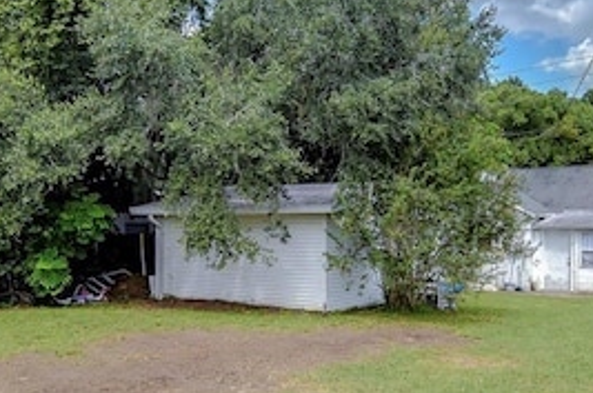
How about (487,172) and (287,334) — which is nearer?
(287,334)

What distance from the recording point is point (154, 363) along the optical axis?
31.2 feet

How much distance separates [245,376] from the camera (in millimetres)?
8722

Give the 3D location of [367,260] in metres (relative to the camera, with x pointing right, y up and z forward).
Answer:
(1.51, -1.39, 15.06)

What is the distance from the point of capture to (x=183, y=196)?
14491mm

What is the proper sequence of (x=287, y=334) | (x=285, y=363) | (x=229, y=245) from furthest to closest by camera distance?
(x=229, y=245) → (x=287, y=334) → (x=285, y=363)

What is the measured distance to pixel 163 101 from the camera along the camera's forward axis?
14.5 meters

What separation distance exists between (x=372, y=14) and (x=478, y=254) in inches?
210

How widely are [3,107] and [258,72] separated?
5.41 meters

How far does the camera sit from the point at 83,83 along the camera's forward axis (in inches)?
648

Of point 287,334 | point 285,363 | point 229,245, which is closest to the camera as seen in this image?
point 285,363

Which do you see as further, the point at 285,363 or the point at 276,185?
the point at 276,185

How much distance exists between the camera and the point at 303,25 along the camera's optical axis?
47.5 feet

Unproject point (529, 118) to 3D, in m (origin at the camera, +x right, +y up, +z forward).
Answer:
(12.86, 4.32, 39.02)

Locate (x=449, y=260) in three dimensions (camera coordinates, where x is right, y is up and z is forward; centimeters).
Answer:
(305, -129, 1406)

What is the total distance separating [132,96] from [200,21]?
5408 mm

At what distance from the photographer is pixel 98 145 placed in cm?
1468

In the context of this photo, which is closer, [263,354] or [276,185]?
[263,354]

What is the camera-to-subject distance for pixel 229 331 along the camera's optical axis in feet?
40.7

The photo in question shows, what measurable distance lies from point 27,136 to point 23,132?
0.13 m

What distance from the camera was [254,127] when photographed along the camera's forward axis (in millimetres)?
13387

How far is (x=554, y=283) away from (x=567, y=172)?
5484 mm

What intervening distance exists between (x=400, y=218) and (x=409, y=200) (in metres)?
0.47
